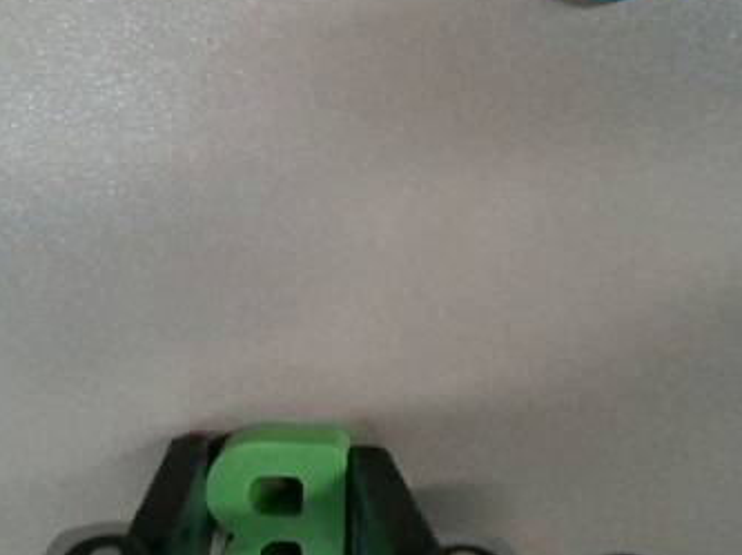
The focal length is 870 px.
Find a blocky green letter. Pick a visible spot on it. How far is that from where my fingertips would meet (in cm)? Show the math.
Where the fingertips would meet: pixel (284, 516), depth ≈ 16.4 cm
Blocky green letter: pixel (275, 487), depth ≈ 15.3 cm
Forward = object depth - fingertip depth = 15.3 - 16.4 = -1.1 cm
Right of the fingertips ≈ -0.1 cm
Down from the fingertips ≈ -1.0 cm
Total distance = sqrt(forward^2 + right^2 + down^2) = sqrt((-1.1)^2 + (-0.1)^2 + (-1.0)^2) = 1.5 cm
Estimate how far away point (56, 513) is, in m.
0.162
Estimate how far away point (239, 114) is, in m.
0.149
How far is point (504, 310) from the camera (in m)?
0.149
